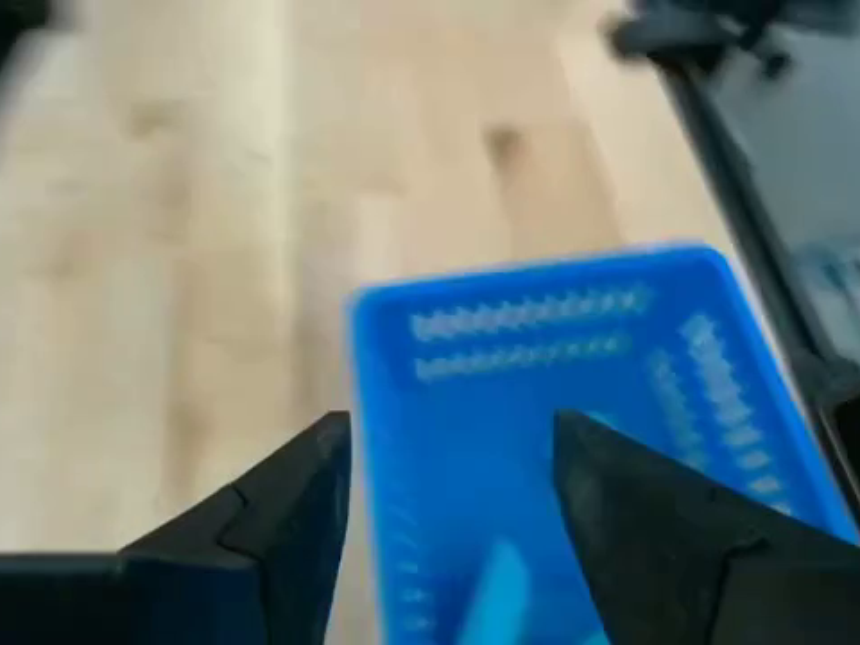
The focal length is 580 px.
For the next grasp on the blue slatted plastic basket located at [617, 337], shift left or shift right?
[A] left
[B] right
B
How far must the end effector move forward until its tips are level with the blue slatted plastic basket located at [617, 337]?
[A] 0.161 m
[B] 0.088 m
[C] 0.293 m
B
